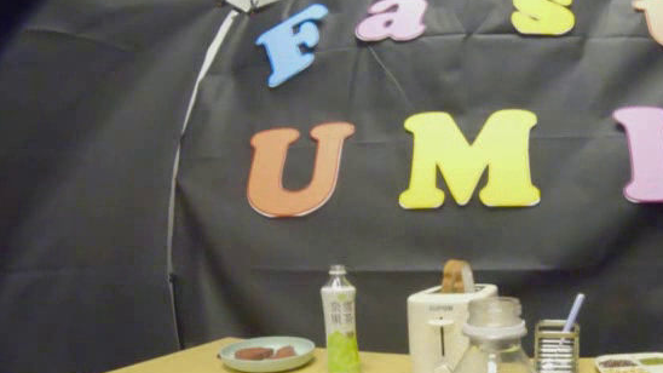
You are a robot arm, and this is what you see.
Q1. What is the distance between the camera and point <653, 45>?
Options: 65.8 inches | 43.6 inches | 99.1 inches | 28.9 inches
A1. 28.9 inches

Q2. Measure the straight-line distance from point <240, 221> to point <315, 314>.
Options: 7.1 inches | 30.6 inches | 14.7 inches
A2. 14.7 inches

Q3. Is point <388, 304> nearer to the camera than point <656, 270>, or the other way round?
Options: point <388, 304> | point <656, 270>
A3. point <656, 270>

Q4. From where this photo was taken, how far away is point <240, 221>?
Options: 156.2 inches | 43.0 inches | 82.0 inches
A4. 43.0 inches

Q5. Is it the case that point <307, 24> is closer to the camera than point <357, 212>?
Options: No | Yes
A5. No

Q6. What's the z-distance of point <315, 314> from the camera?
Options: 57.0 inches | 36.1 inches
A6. 36.1 inches

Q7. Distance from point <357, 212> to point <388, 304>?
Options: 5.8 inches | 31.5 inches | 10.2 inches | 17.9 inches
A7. 10.2 inches

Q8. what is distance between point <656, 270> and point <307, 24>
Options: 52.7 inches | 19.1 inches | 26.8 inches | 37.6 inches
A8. 52.7 inches

